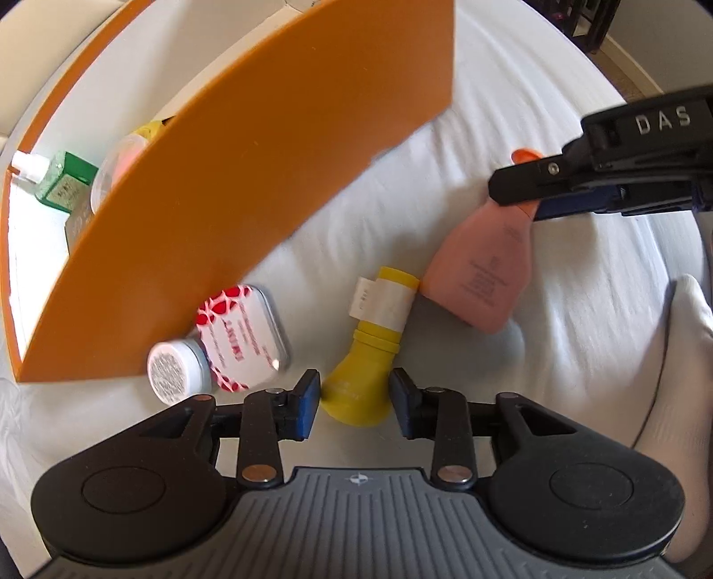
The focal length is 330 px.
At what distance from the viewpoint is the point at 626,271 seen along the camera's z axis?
0.16 metres

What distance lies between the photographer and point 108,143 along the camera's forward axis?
247 millimetres

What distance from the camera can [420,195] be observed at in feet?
0.62

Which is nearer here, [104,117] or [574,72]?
[574,72]

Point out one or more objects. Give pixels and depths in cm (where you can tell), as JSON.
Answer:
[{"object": "white-sheeted bed", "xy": [513, 133], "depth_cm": 18.2}, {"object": "orange box", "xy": [250, 214]}]

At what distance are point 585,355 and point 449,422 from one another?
0.440ft

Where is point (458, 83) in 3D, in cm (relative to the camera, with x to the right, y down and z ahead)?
(6.6, -14.9, 19.2)

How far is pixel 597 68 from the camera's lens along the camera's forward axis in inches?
6.86

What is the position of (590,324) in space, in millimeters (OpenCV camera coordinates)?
(133, 15, 165)

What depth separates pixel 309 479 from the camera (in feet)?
0.20

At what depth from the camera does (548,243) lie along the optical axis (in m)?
0.17

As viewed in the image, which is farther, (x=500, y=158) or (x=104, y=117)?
(x=104, y=117)

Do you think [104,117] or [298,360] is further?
[104,117]

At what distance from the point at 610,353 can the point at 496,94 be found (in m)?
0.18

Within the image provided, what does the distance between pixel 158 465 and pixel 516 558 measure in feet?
0.23

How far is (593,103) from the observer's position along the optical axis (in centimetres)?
17.3

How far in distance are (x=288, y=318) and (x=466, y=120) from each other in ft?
0.55

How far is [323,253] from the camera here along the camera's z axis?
0.19m
